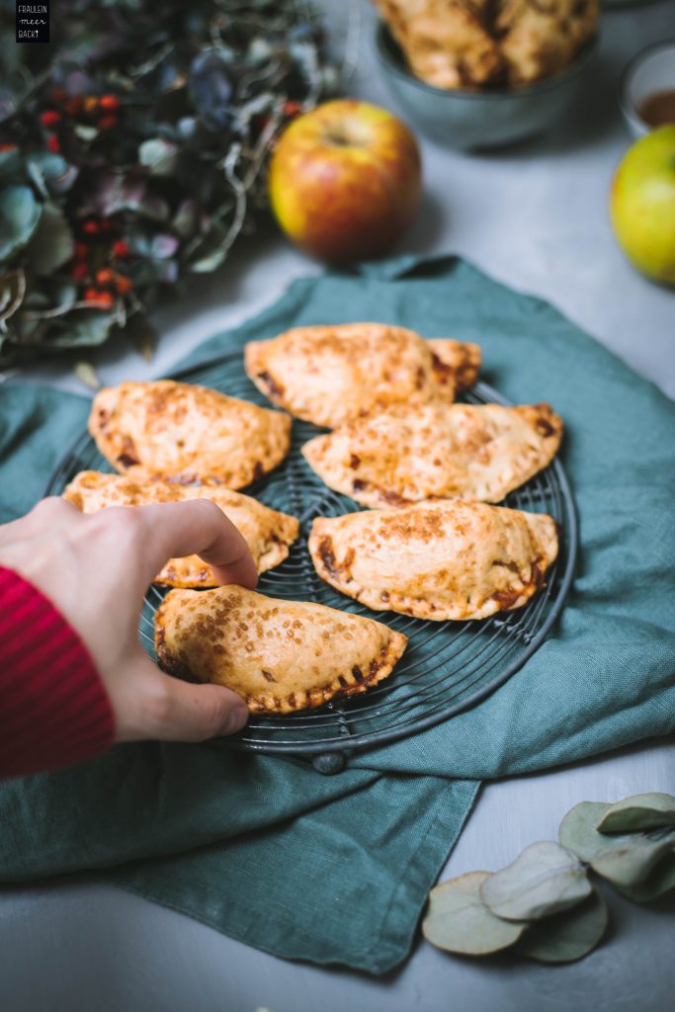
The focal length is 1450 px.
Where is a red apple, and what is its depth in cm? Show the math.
Pixel: (346, 180)
Edges: (330, 259), (361, 103)
Size in pixels = sqrt((361 - 330)^2 + (259 - 103)^2) = 159 px
Actual size: about 8.6 cm
Depth = focal length * actual size / size in pixels = 1450 * 8.6 / 159 = 78.4 cm
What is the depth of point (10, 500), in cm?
71.6
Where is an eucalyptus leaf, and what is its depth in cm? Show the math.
Pixel: (538, 884)
Edges: (482, 899), (584, 869)
Size in pixels = sqrt((584 - 482)^2 + (899 - 869)^2) = 106 px
Actual size: about 4.2 cm
Depth = focal length * actual size / size in pixels = 1450 * 4.2 / 106 = 57.5 cm
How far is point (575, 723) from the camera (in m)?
0.621
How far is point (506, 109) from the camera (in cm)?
82.2
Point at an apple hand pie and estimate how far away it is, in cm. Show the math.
Pixel: (436, 452)
Edges: (310, 463), (559, 439)
Size in pixels = sqrt((559 - 310)^2 + (463 - 439)^2) = 250 px
Actual size: about 11.9 cm
Depth = focal length * actual size / size in pixels = 1450 * 11.9 / 250 = 69.0 cm
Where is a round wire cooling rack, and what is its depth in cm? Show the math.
Pixel: (430, 646)
Edges: (82, 436), (503, 679)
Size in pixels = sqrt((503 - 82)^2 + (679 - 436)^2) = 486 px
Actual size: about 21.6 cm
Depth = focal length * actual size / size in pixels = 1450 * 21.6 / 486 = 64.4 cm
